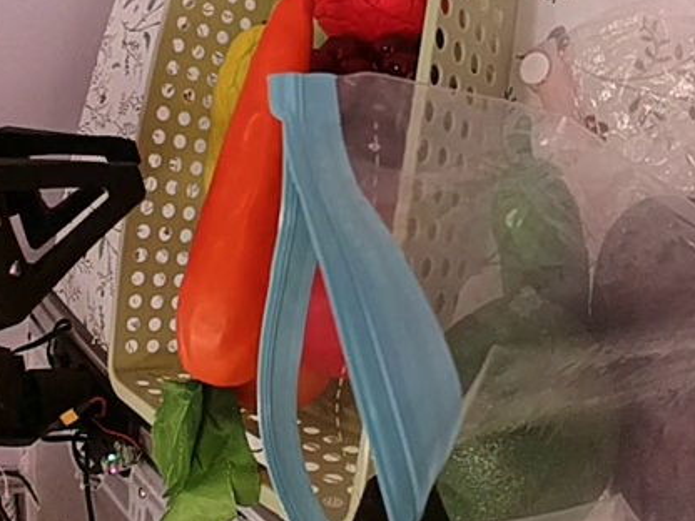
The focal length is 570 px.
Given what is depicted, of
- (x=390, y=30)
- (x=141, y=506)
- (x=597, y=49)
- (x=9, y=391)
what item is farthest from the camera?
(x=141, y=506)

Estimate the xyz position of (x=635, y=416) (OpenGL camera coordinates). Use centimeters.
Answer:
(11.4, -6.5, -20.3)

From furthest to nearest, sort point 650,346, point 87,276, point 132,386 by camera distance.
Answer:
1. point 87,276
2. point 132,386
3. point 650,346

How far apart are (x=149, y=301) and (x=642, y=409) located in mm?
285

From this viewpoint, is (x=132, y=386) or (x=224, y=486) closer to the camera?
(x=224, y=486)

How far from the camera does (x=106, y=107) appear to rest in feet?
1.820

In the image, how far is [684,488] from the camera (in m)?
0.190

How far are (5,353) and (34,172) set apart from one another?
1.109 ft

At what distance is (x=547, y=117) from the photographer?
239 mm

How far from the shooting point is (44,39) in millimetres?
570

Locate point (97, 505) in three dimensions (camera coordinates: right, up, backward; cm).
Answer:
(-26.7, -26.3, -53.4)

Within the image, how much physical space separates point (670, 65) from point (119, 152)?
275 mm

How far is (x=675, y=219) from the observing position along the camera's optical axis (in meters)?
0.200

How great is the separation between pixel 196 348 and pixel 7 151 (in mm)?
139

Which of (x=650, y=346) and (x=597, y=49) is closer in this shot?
(x=650, y=346)

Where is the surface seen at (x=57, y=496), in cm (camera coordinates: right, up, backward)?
(-36.3, -29.9, -61.2)

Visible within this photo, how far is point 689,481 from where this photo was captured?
18.8cm

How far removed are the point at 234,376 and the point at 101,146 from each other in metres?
0.142

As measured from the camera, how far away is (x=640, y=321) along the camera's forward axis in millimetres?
207

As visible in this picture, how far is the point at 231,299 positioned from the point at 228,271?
0.038 feet

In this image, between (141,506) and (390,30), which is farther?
(141,506)

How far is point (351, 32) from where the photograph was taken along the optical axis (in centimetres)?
26.2

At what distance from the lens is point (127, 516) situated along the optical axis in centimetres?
48.9
